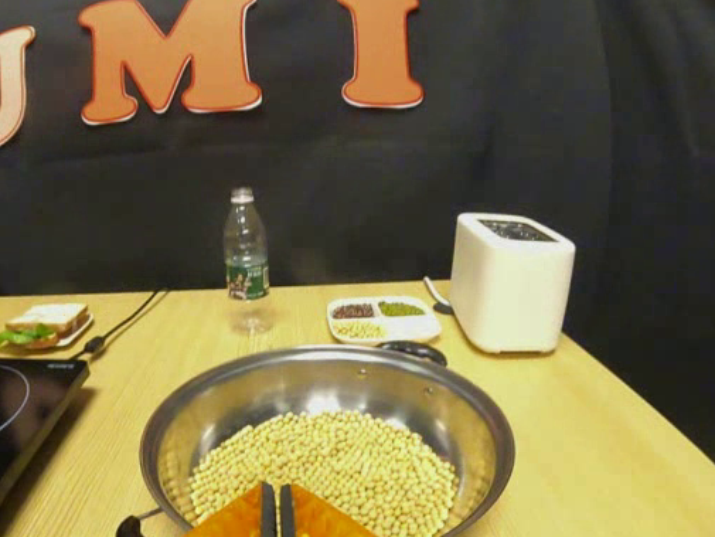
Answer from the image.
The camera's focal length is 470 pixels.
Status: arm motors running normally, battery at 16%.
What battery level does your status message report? It reports 16%.
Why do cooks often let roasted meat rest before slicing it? Resting helps the meat hold on to its juices when it is cut.
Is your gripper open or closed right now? My gripper looks closed, or very nearly so.
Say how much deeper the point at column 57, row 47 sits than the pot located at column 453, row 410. 28.4 cm
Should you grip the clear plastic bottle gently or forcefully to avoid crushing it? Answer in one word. Gently
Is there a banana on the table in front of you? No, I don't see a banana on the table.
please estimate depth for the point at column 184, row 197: 78.8 cm
